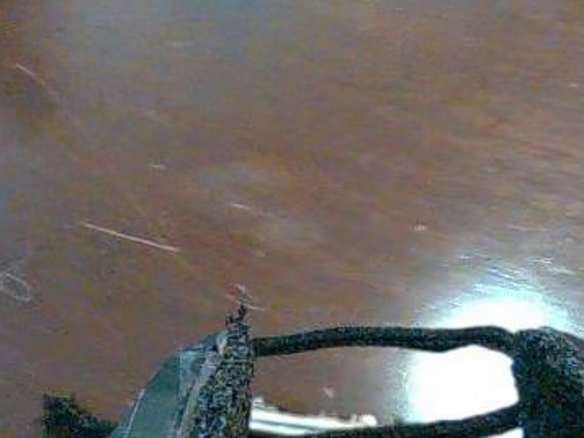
[INFO] point (4, 170) to point (458, 290) depth separation: 2 in
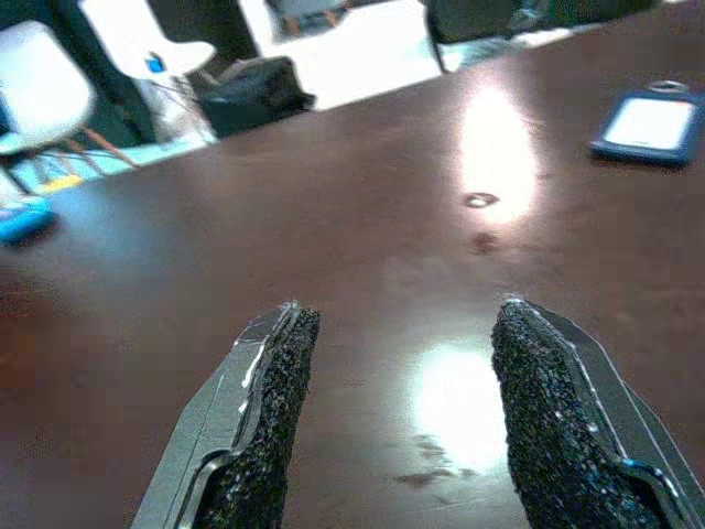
[INFO] point (630, 280) to point (599, 467) depth separation: 8 in
